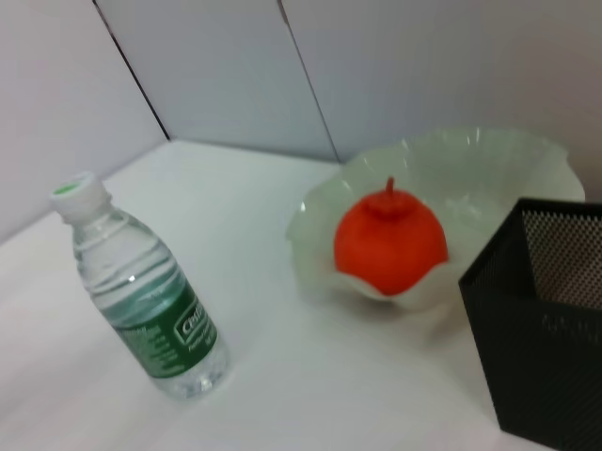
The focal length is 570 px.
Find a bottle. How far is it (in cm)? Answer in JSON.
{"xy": [142, 292], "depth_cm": 37.3}
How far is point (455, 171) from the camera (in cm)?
50.4
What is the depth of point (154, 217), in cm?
71.6
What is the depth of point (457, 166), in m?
0.503
